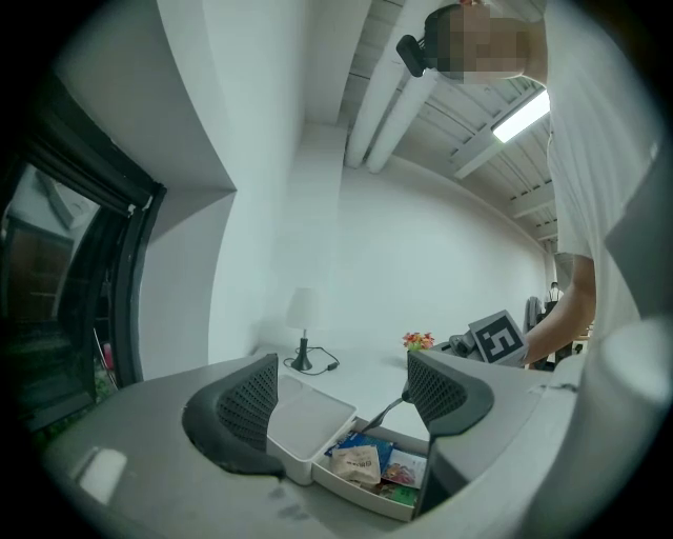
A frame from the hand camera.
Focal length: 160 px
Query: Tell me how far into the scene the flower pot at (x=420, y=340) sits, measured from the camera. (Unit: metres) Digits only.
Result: 0.71
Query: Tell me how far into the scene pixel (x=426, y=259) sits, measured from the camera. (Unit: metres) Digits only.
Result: 1.35
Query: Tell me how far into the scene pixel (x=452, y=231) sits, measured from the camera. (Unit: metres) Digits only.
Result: 1.47
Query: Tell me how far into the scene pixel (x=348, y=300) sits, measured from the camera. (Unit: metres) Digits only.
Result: 1.16
